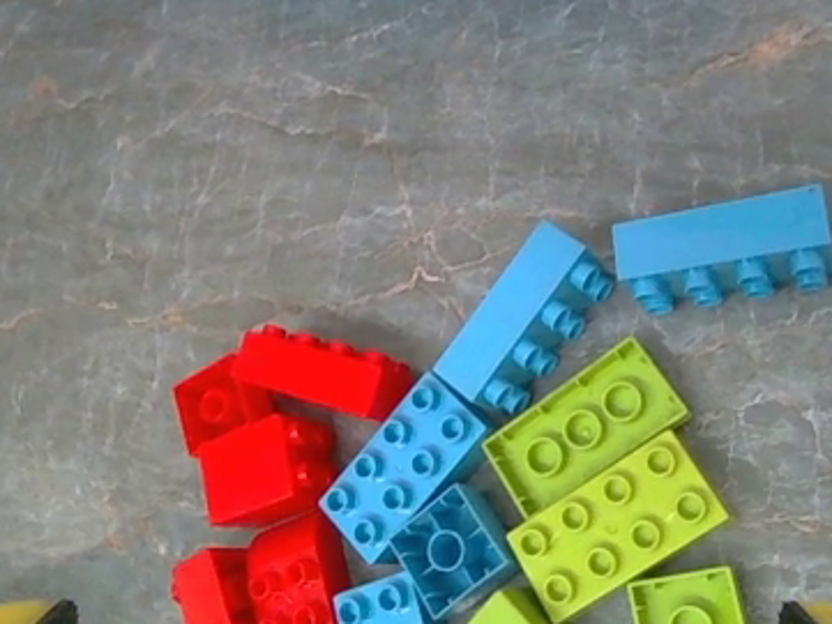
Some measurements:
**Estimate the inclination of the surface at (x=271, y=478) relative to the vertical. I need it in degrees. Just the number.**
88

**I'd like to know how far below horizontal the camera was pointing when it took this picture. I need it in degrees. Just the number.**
59

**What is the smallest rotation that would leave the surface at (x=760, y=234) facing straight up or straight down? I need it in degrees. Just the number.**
1

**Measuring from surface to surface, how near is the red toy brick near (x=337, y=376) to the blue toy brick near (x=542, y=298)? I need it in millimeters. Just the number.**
21

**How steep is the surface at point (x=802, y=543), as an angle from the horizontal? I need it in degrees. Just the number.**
0

